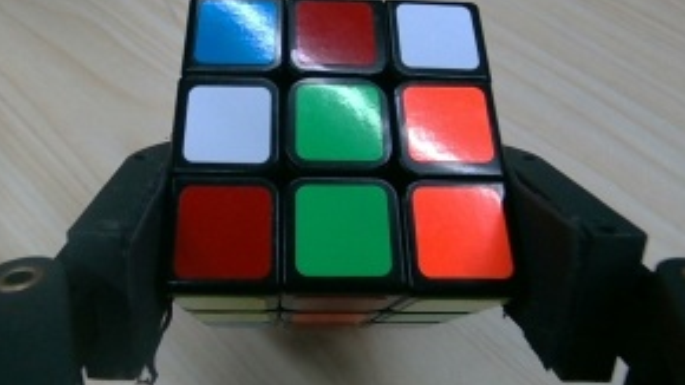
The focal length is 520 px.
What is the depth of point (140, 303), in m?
0.068
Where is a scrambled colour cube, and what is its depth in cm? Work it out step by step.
Pixel: (338, 138)
Edges: (173, 161), (501, 161)
Size in pixels = 501 - 173 = 328 px
Actual size ≈ 4.8 cm
Distance = focal length × actual size / size in pixels = 520 × 4.8 / 328 = 7.6 cm
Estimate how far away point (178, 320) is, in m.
0.154
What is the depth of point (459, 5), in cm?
8.6
